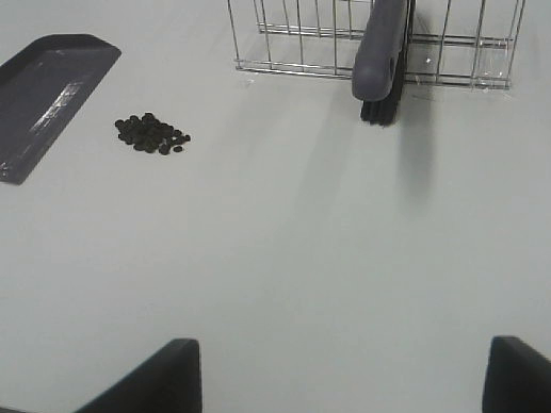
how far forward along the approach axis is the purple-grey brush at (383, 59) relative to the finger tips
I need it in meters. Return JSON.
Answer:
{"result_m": 0.278}
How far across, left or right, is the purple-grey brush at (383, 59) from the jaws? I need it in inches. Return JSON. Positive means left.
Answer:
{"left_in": -1.3}
